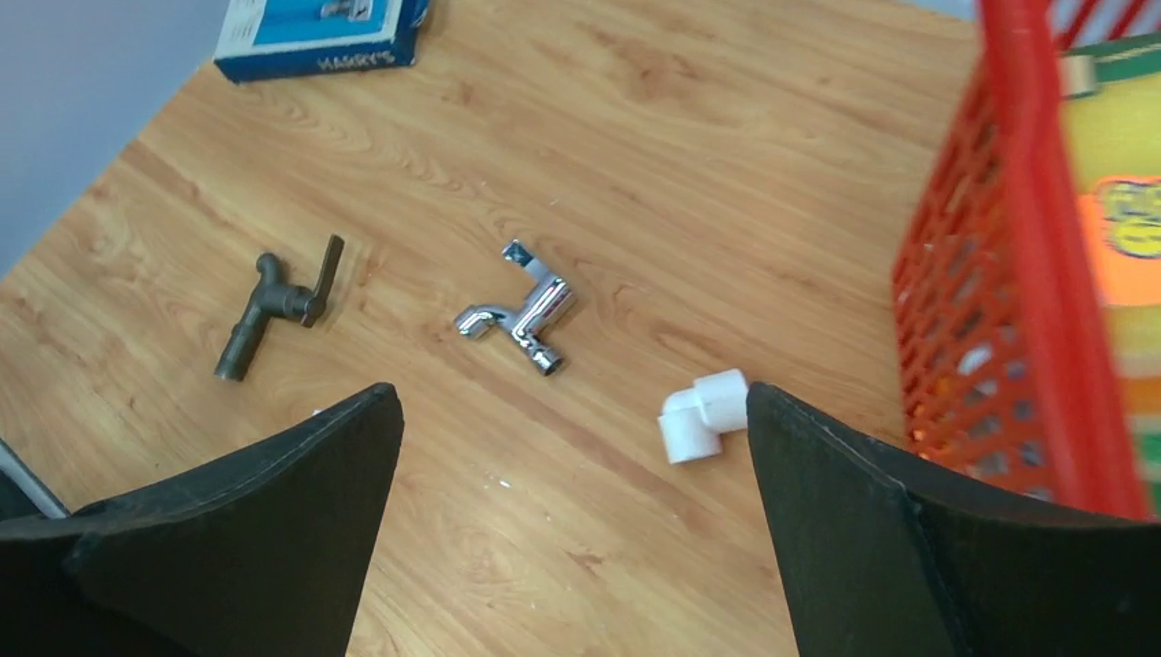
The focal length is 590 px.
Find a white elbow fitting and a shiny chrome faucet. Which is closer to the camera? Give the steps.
White elbow fitting: pixel (703, 411), depth ~ 36.0 cm
Shiny chrome faucet: pixel (549, 300), depth ~ 41.7 cm
Comparison: 36.0 < 41.7
Closer: white elbow fitting
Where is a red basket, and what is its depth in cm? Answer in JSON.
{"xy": [1005, 363], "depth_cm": 21.4}
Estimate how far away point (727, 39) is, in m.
0.493
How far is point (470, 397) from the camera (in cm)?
42.5
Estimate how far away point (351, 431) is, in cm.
11.6
